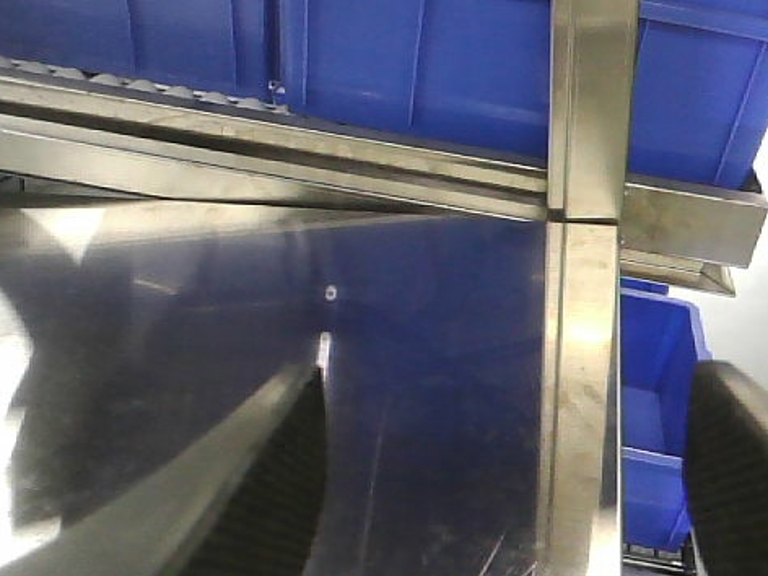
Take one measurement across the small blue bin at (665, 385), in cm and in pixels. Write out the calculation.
Physical size ~ 40.3 cm
Edges: (665, 296), (665, 549)
Apparent size = 549 - 296 = 253 px
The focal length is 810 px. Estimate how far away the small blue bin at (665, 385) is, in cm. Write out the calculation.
Distance from the camera = focal length * physical size / apparent size = 810 * 40.3 / 253 = 129.0 cm
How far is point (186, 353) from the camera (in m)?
0.528
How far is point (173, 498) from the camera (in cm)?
8.1
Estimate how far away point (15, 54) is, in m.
0.819
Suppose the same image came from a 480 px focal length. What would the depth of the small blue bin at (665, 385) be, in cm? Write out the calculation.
Distance from the camera = focal length * physical size / apparent size = 480 * 40.3 / 253 = 76.5 cm
